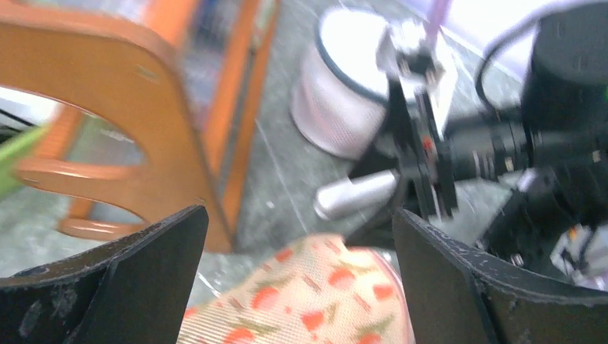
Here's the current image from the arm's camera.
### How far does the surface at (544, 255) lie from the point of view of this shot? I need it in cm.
42.1 cm

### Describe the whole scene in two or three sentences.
Two dark gripper fingers reach in from the bottom corners over a cream cloth printed with red strawberries, which lies on a grey floor. An orange-brown wooden frame with rounded cutouts stands on the left, and a whitish round container with a dark rim is near the top. Black equipment fills much of the right side, and the image is blurry.

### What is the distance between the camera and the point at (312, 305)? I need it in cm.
33.9 cm

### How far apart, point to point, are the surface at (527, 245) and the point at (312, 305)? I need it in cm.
29.4 cm

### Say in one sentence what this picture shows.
A blurry view from a gripper shows a wooden piece of furniture, a strawberry-patterned cloth, a whitish round container and some black equipment on a grey floor.

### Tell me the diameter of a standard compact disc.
A standard compact disc is 12 centimetres in diameter.

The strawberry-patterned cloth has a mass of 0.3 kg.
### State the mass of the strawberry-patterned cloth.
The strawberry-patterned cloth has a mass of 0.3 kg.

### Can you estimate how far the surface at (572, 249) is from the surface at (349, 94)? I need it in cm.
36.4 cm

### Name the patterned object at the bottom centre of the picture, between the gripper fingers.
A cream cloth with red strawberries

